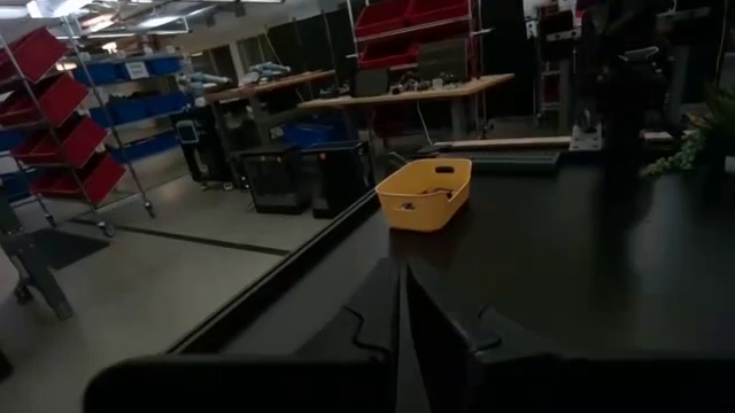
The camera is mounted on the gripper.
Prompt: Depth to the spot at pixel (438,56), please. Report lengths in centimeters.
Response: 310.5 centimeters from the camera.

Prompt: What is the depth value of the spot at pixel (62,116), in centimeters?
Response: Somewhere near 296.0 centimeters.

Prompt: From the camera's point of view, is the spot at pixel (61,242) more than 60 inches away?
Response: yes

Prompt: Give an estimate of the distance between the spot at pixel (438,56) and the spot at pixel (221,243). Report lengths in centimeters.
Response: Somewhere around 230.0 centimeters.

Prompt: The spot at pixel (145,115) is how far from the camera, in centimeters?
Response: It's 462.5 centimeters away.

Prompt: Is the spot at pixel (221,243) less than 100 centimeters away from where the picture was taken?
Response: no

